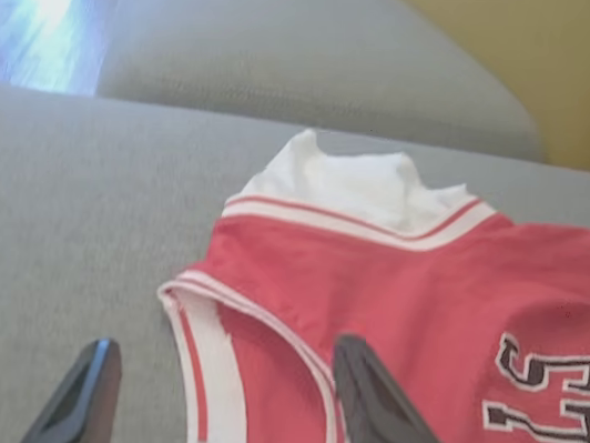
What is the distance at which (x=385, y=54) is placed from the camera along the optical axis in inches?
30.14

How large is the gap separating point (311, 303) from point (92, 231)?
11.7cm

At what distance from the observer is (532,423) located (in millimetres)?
235

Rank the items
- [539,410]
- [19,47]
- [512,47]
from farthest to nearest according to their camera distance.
[19,47]
[512,47]
[539,410]

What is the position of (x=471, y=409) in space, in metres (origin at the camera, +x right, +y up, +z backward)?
(0.072, -0.076, -0.221)

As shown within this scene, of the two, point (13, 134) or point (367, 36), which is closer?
point (13, 134)

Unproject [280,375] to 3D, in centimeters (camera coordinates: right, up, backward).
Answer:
(-0.6, -6.4, -22.2)

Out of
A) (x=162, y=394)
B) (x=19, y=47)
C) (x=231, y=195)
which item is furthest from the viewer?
(x=19, y=47)

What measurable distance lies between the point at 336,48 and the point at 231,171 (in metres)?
0.43

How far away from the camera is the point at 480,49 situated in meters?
1.00

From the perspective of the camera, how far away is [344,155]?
42.6 centimetres

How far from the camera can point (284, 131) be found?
44.6 centimetres

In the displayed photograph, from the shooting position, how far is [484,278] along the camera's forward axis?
29.7 centimetres

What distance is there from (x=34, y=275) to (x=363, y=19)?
769mm

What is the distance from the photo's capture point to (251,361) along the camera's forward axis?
22.1 cm

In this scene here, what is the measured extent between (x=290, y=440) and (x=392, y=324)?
0.271 ft

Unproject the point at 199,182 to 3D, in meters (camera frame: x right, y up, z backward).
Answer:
(-0.059, 0.024, -0.334)

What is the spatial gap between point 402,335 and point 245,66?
0.47 metres

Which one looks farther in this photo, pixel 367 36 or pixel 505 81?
pixel 505 81

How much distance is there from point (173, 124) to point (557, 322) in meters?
0.28

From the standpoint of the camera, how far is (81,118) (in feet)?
1.27

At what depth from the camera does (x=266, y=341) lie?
232mm

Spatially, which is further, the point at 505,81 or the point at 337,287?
the point at 505,81
